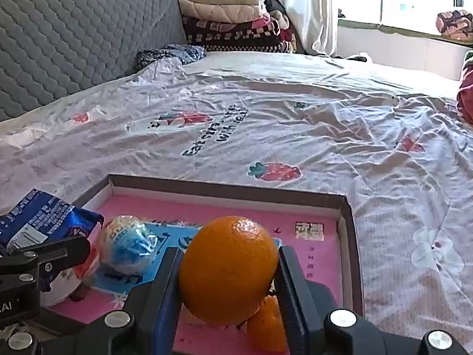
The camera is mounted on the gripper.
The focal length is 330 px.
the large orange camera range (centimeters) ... 9.5
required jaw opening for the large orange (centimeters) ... 2.9
